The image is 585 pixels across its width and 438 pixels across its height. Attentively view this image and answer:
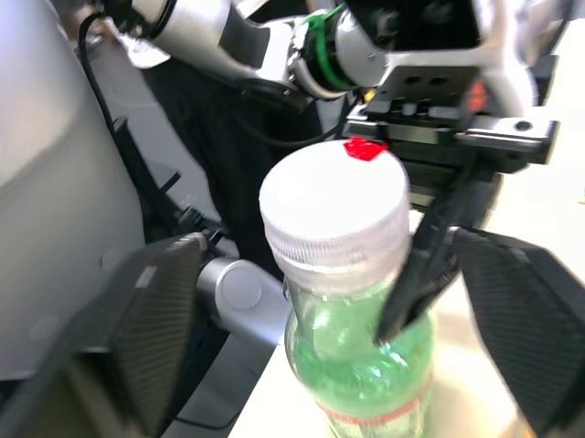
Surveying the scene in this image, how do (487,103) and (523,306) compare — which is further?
(487,103)

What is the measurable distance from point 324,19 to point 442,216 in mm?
191

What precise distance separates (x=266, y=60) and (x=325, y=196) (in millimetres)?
256

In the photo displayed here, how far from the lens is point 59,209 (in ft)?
0.766

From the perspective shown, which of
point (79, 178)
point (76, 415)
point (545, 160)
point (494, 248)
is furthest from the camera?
point (79, 178)

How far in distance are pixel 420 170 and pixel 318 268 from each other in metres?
0.081

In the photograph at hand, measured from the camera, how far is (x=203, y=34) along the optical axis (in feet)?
0.925

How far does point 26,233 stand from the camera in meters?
0.220

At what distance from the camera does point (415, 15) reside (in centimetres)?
12.5

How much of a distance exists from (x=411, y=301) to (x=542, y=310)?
0.053m

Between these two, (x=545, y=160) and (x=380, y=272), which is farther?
(x=545, y=160)

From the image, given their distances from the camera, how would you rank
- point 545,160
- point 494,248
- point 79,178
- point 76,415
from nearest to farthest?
point 76,415, point 494,248, point 545,160, point 79,178

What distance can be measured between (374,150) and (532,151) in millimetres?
63

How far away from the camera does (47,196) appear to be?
0.736 ft

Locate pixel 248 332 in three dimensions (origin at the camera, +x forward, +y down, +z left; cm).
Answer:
(43.5, 14.1, 5.1)

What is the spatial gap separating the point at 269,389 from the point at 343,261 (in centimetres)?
19.7

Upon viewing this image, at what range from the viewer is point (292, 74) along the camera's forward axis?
29.4 cm

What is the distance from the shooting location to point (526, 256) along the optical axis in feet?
0.243

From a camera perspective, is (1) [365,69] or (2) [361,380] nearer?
(2) [361,380]

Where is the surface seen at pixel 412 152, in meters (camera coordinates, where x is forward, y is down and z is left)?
(0.144, -0.025, -0.049)

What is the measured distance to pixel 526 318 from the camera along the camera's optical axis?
0.069m

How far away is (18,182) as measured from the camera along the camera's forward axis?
8.16 inches

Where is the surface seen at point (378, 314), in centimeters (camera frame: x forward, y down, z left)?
(11.4, 3.1, -2.8)
